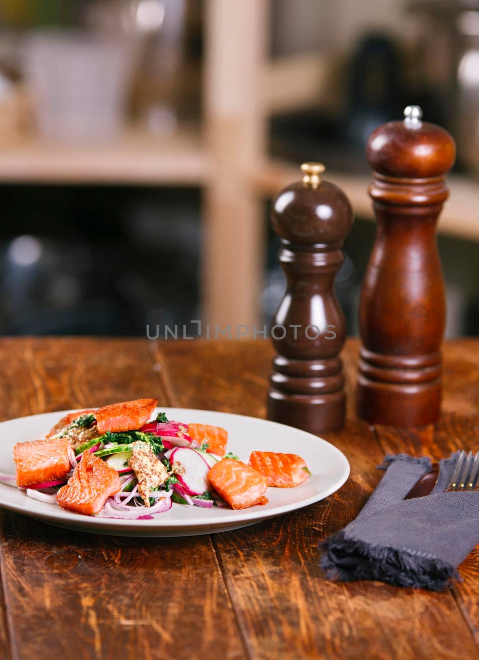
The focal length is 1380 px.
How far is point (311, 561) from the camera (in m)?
0.76
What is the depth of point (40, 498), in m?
0.78
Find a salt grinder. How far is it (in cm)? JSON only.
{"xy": [405, 274], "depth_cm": 97.9}
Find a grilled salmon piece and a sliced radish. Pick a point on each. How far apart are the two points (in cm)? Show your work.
Grilled salmon piece: pixel (89, 486), depth ≈ 76.3 cm
Sliced radish: pixel (171, 434), depth ≈ 81.1 cm
Offset across the image ≈ 5.0 cm
Depth offset = 81.1 - 76.3 = 4.8 cm
Total distance = sqrt(offset across the image^2 + depth offset^2) = sqrt(5.0^2 + 4.8^2) = 6.9 cm
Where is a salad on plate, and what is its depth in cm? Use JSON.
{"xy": [145, 465], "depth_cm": 78.2}
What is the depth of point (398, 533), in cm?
75.9
